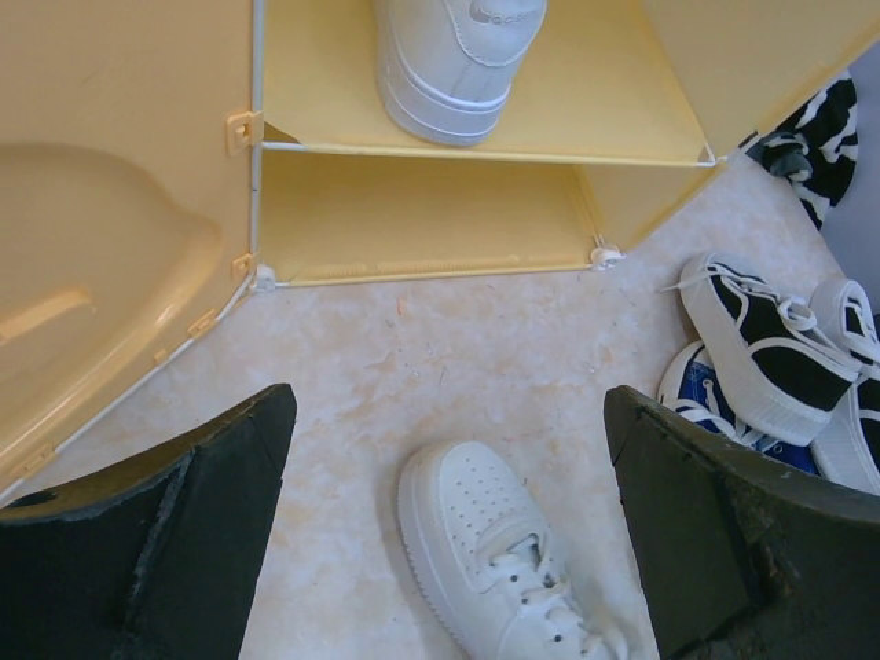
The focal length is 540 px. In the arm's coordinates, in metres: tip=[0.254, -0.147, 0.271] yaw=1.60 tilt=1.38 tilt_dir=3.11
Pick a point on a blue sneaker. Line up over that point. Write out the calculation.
Blue sneaker: pixel (689, 392)
Going straight down, the gripper lands at: (333, 531)
Gap right in the picture ≈ 0.299 m
Gap up in the picture ≈ 0.130 m
Picture right, in the arm's axes = (cos(yaw), sin(yaw)) = (cos(1.60), sin(1.60)) = (-0.029, 1.000)
Picture up, in the arm's axes = (-sin(yaw), cos(yaw)) = (-1.000, -0.029)
Move = gap right × picture right + gap up × picture up = 0.299 × (-0.029, 1.000) + 0.130 × (-1.000, -0.029) = (-0.139, 0.295) m
Target = tip + move = (0.254, -0.147) + (-0.139, 0.295) = (0.115, 0.148) m
Length of the move = √((-0.139)² + 0.295²) = 0.326 m
Lined up before moving (within 0.02 m)? 0.326 ≥ 0.02, so no
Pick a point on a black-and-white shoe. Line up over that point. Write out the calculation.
Black-and-white shoe: pixel (784, 374)
Going straight down, the gripper lands at: (333, 531)
Gap right in the picture ≈ 0.321 m
Gap up in the picture ≈ 0.117 m
Picture right, in the arm's axes = (cos(yaw), sin(yaw)) = (cos(1.60), sin(1.60)) = (-0.029, 1.000)
Picture up, in the arm's axes = (-sin(yaw), cos(yaw)) = (-1.000, -0.029)
Move = gap right × picture right + gap up × picture up = 0.321 × (-0.029, 1.000) + 0.117 × (-1.000, -0.029) = (-0.126, 0.318) m
Target = tip + move = (0.254, -0.147) + (-0.126, 0.318) = (0.128, 0.171) m
Length of the move = √((-0.126)² + 0.318²) = 0.342 m
Lined up before moving (within 0.02 m)? 0.342 ≥ 0.02, so no
